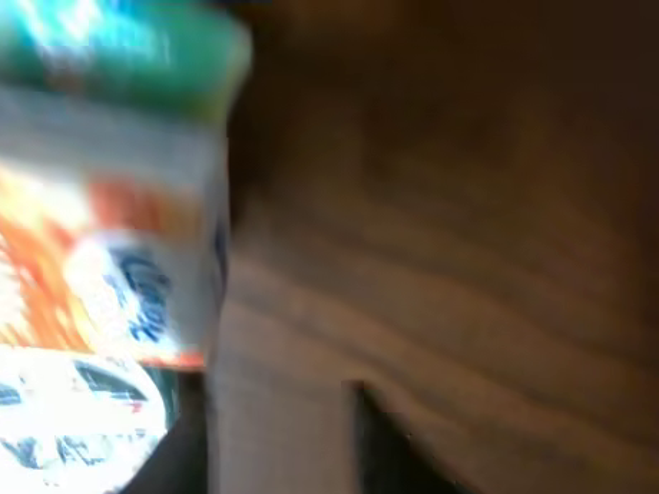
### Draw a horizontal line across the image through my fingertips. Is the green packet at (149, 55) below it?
no

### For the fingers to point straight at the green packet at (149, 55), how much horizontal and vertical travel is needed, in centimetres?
left 2.4 / up 6.9

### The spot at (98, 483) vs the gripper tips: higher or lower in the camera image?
lower

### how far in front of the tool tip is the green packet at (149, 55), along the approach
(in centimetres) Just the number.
3.2

